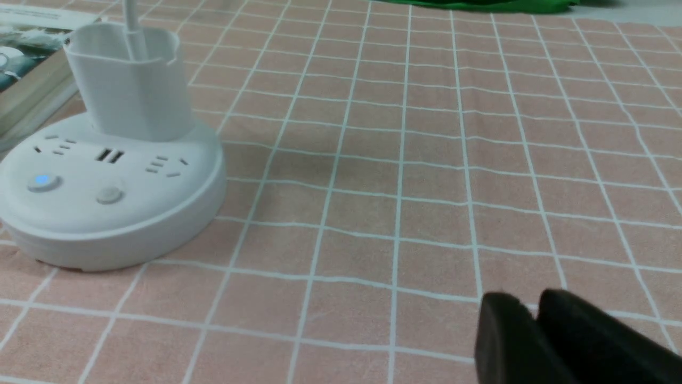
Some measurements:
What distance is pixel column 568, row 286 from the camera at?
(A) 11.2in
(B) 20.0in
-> A
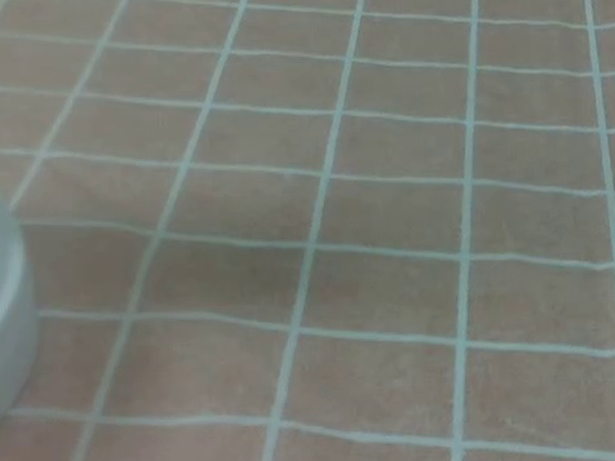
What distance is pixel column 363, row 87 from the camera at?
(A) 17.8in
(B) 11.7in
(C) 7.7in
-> A
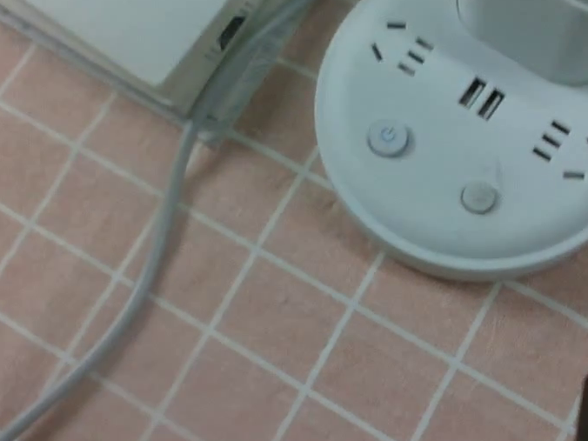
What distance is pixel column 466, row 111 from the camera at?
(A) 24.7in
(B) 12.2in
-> B
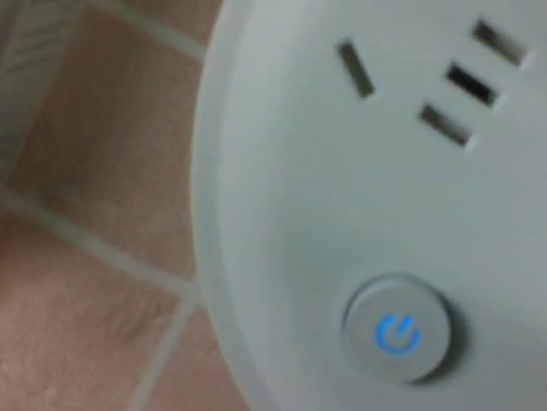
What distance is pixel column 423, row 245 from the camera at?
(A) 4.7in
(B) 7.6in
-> A
